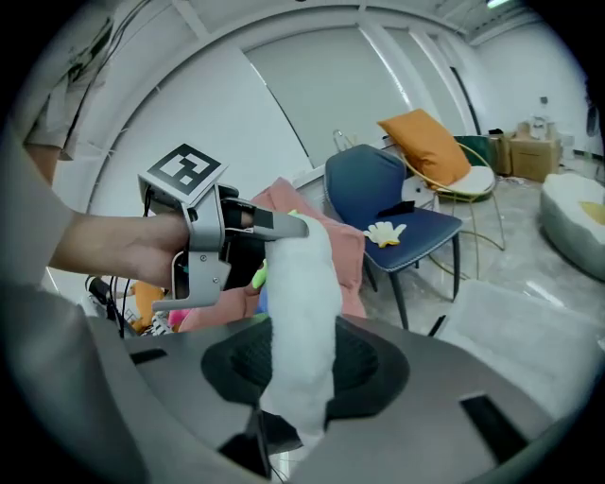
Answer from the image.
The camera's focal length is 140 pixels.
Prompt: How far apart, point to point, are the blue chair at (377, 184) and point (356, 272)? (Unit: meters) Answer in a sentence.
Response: The distance of the blue chair at (377, 184) from point (356, 272) is about 0.533 metres.

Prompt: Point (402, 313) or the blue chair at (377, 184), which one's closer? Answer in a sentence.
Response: In this photo, of the blue chair at (377, 184) and point (402, 313), the one closer to the camera is point (402, 313).

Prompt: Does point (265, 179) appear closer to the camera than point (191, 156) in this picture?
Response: No.

